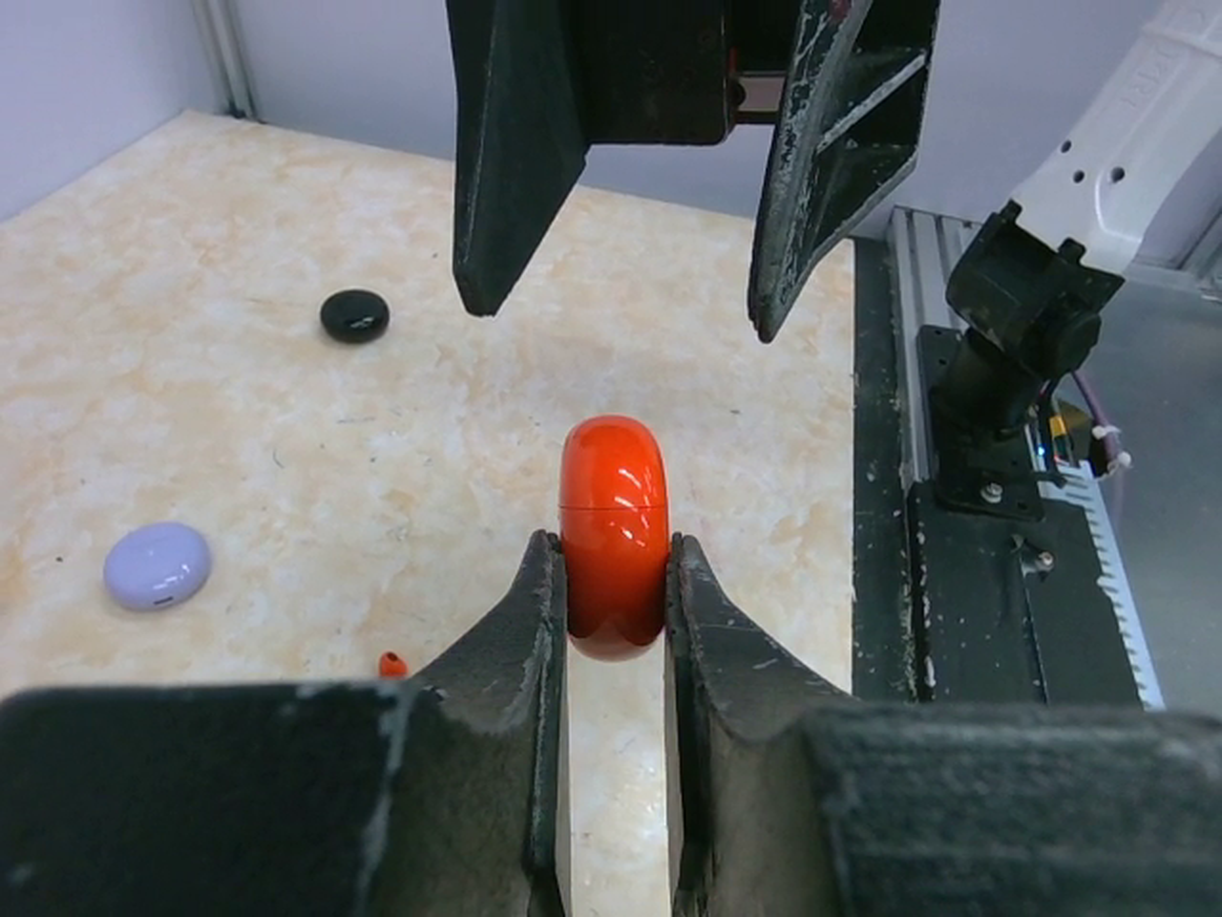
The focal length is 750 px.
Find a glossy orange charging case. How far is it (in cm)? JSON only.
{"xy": [613, 476], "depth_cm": 13.2}
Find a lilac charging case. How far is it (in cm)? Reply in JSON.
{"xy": [159, 564], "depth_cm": 38.3}
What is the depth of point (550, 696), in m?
0.095
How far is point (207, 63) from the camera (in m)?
0.788
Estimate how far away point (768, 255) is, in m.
0.131
